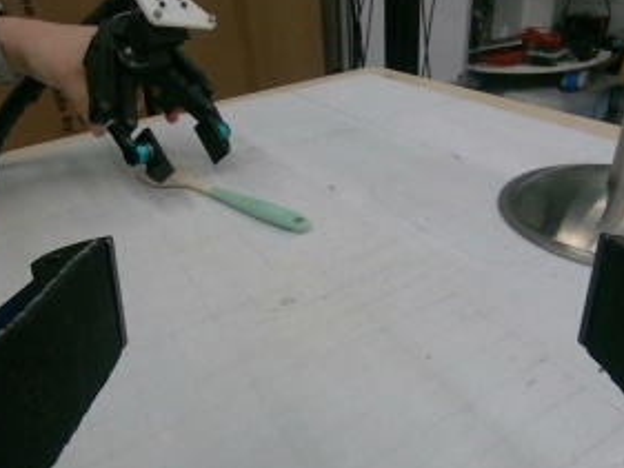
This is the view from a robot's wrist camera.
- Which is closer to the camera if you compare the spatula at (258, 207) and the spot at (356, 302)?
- the spot at (356, 302)
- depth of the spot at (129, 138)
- 378 millimetres
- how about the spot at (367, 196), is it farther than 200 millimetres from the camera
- yes
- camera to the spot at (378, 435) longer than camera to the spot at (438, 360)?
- no
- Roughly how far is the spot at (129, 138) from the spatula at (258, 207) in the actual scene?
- 119 millimetres
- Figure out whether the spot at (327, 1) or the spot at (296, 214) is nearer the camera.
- the spot at (296, 214)
